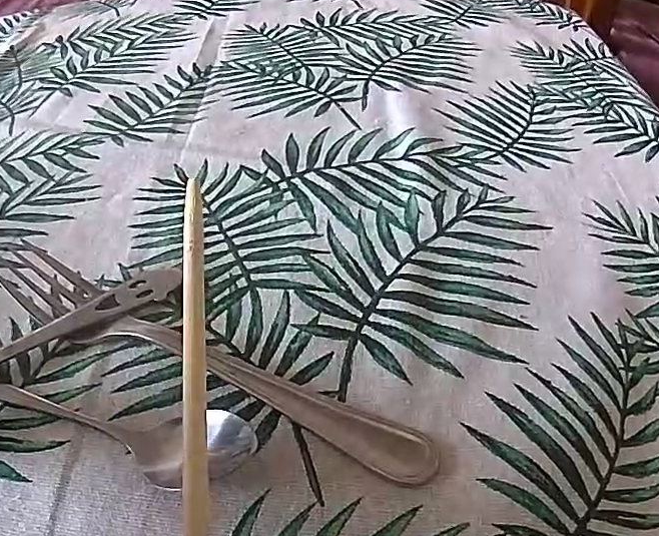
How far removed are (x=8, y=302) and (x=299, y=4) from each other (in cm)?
36.0

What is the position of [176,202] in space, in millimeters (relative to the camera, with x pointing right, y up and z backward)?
(-67, 30, -271)

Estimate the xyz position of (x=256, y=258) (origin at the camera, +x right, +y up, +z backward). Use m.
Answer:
(-0.028, 0.004, -0.243)

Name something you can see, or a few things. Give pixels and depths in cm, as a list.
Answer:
- chopstick (194, 377): 14.3 cm

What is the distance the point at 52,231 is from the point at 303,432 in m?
0.155

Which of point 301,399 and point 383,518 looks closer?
point 383,518

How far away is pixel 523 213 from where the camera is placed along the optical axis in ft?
0.888

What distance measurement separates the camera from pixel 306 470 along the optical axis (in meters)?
0.173

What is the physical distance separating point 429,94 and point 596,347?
0.194m

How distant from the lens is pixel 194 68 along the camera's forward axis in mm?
386

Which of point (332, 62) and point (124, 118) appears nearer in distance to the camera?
point (124, 118)

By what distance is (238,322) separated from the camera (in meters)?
0.218

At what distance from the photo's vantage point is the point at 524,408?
0.193 meters

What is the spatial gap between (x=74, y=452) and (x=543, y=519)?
0.146m

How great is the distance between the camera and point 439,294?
23.1cm

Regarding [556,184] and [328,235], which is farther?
[556,184]

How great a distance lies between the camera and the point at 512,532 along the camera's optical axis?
16.0cm

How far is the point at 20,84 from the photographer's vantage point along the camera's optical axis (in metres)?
0.398
